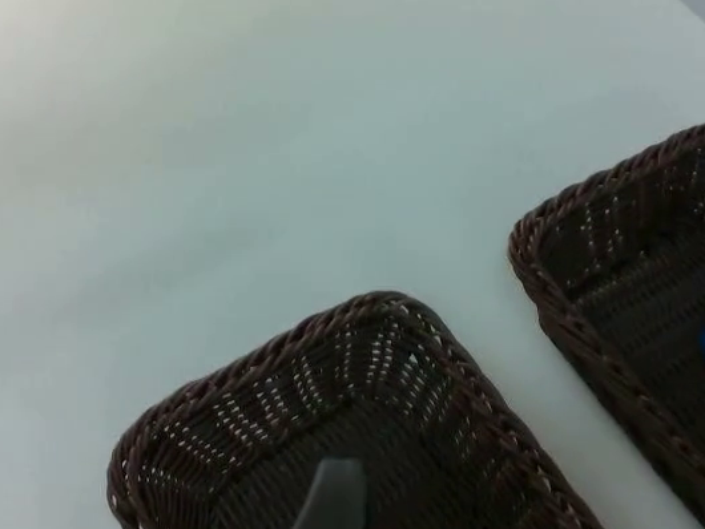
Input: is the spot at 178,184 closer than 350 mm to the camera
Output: No.
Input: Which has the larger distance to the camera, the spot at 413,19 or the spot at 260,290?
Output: The spot at 413,19, I'd say.
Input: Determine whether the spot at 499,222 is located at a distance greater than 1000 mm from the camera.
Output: No.
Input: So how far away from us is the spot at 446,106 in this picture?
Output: Looks like 605 mm.
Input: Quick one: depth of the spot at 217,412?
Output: Somewhere near 423 mm.
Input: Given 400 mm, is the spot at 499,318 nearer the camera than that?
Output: No.
